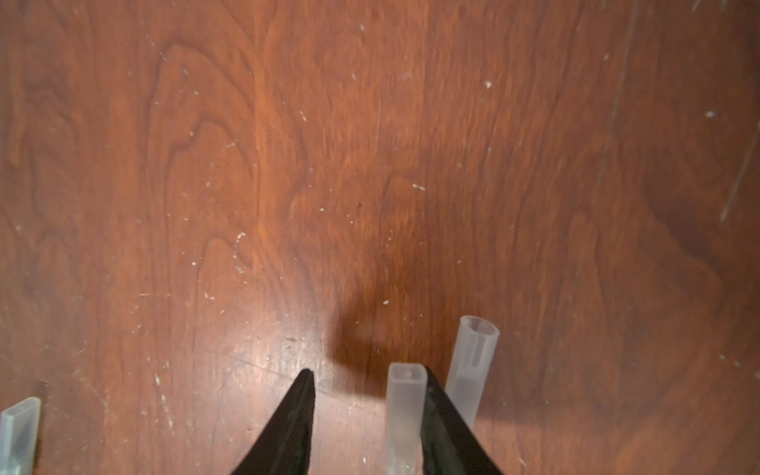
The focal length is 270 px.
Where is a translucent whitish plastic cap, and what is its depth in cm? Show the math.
Pixel: (479, 333)
Edge pixels: (450, 366), (486, 376)
Span in the image = sqrt((486 - 450)^2 + (376 - 366)^2) = 37 px
Physical span: about 1.3 cm
Distance from the camera = focal length * physical span / span in the image = 270 * 1.3 / 37 = 9.5 cm
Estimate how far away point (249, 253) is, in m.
0.11
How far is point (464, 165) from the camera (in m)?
0.10
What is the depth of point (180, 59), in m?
0.11
